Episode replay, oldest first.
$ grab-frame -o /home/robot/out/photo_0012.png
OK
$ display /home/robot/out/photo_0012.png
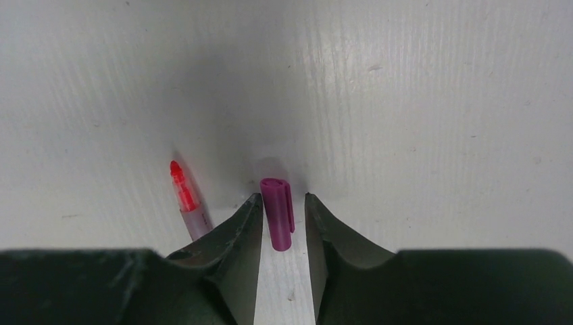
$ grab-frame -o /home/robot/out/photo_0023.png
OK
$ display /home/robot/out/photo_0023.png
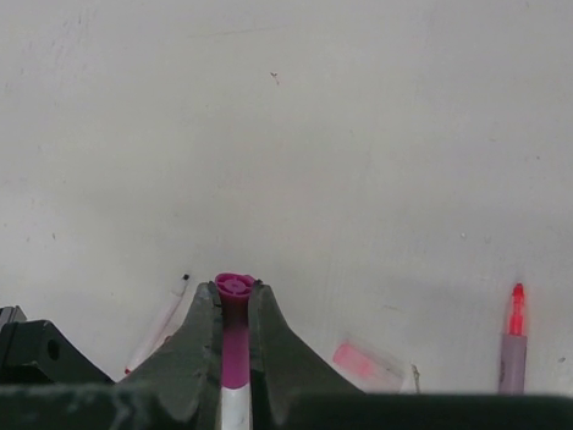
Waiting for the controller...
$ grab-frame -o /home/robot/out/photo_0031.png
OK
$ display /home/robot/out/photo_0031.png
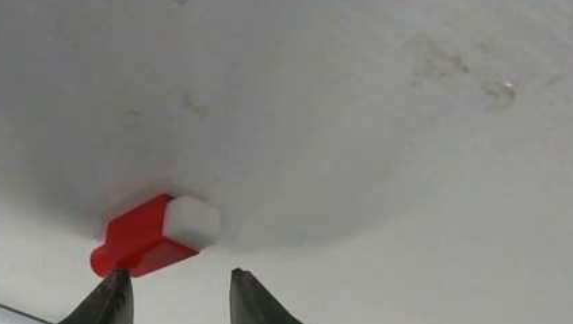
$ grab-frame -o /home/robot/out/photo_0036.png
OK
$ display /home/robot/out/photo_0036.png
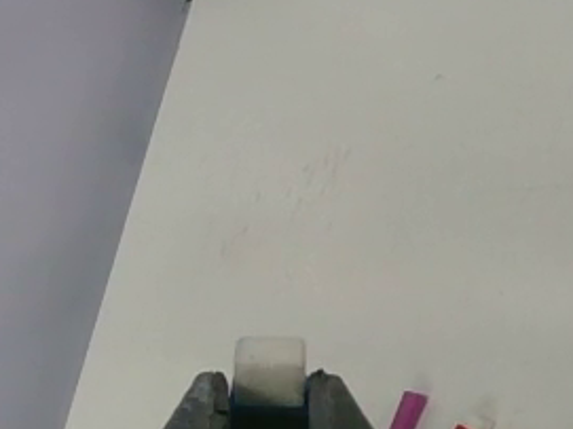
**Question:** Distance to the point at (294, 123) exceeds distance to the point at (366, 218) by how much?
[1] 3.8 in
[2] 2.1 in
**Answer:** [1]

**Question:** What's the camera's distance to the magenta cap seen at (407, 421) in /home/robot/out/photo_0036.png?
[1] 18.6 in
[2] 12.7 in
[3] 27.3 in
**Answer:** [1]

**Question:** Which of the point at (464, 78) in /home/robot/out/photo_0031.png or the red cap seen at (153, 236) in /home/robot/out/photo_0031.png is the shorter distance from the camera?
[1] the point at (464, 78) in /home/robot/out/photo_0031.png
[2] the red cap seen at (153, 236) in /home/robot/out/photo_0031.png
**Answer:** [1]

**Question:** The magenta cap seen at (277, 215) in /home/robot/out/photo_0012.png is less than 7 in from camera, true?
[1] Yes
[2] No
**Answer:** [1]

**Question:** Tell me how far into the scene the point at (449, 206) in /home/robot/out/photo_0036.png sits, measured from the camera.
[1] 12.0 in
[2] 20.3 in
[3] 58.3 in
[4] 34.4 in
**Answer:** [2]

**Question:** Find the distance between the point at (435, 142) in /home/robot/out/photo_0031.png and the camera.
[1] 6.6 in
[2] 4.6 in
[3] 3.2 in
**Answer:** [2]

